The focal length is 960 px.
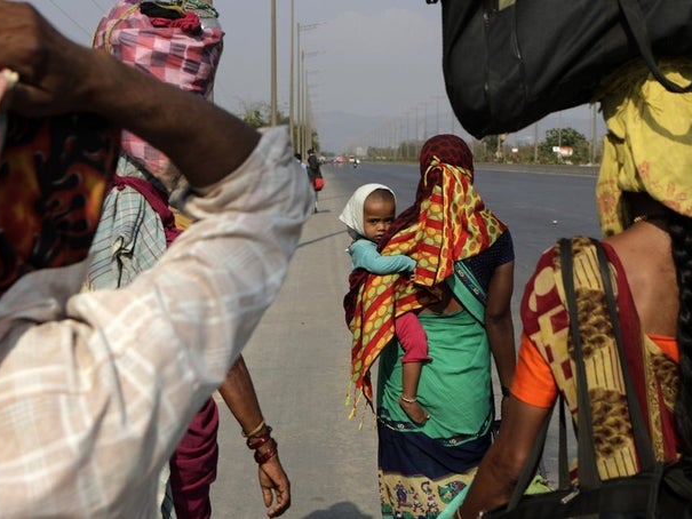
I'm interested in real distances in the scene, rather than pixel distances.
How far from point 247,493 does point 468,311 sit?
5.53 feet

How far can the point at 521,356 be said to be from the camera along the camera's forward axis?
1994mm

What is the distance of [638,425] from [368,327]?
83.4 inches

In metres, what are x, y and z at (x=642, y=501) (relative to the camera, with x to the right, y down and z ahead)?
(0.54, 0.44, 1.74)

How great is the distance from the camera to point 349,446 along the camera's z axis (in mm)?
5398

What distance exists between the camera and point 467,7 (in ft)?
6.66

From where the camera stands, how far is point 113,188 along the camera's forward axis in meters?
2.43

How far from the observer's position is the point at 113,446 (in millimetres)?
1078

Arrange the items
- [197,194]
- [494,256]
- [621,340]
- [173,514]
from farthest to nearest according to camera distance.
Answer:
1. [494,256]
2. [173,514]
3. [621,340]
4. [197,194]

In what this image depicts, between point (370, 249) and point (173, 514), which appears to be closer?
point (173, 514)

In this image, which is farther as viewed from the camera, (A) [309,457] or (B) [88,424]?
(A) [309,457]

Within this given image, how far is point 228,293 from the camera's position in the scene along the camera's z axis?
1205mm

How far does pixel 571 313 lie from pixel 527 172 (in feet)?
194

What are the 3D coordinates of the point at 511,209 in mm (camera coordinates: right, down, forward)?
(3988, -1196, 23038)

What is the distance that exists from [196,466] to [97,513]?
1.63 m

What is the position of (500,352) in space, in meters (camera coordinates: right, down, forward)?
(0.60, 0.36, 3.73)

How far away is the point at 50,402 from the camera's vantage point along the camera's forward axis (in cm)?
104

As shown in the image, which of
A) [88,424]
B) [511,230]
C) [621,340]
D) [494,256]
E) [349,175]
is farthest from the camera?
[349,175]

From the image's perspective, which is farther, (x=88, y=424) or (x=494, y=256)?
(x=494, y=256)

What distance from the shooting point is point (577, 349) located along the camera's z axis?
183 centimetres

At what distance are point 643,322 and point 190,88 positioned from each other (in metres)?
1.31

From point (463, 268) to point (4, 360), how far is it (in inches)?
108

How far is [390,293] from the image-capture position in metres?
3.86
